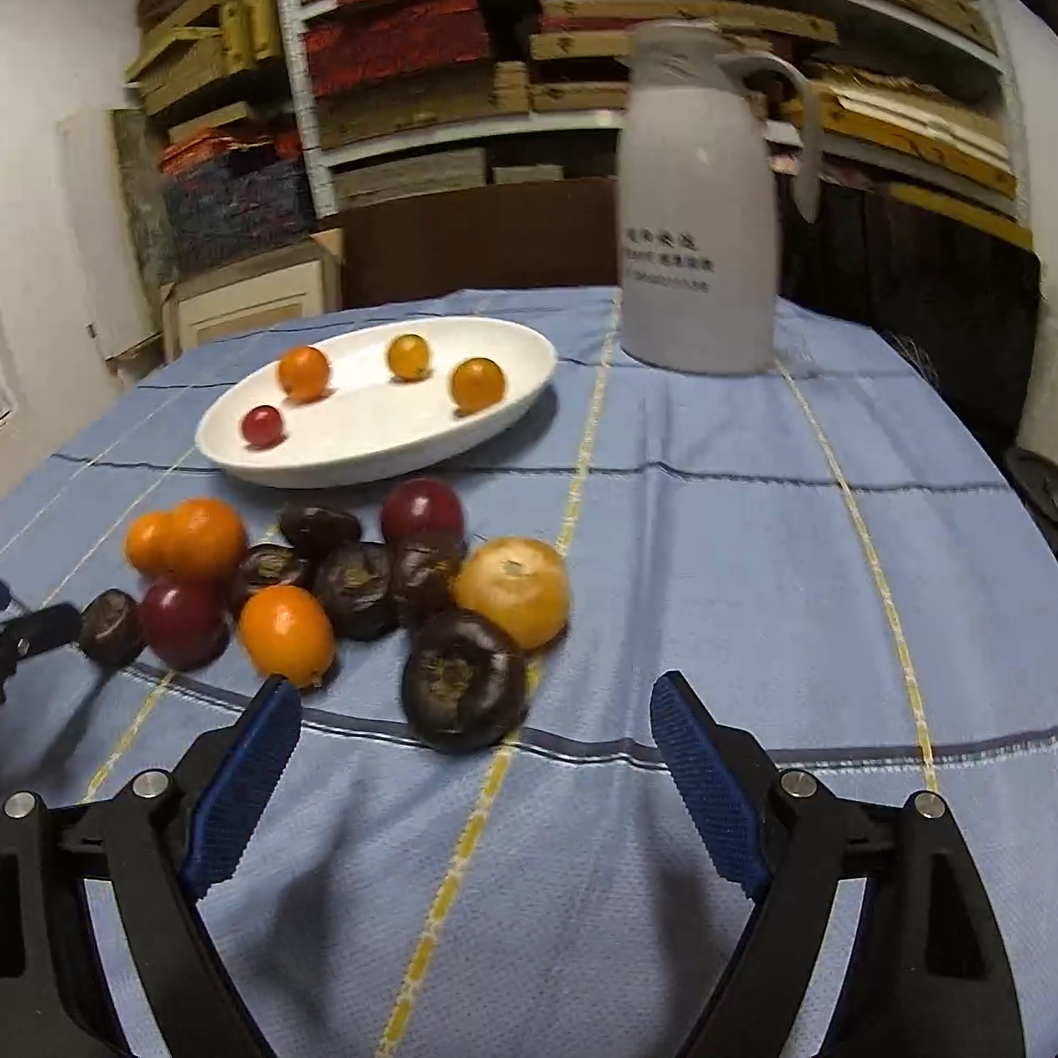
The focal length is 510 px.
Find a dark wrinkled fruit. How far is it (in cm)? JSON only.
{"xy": [463, 683], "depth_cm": 15.4}
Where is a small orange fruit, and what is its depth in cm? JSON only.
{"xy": [305, 371], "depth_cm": 36.3}
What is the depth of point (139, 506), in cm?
32.4
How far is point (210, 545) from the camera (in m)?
0.21
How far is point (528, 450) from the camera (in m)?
0.30
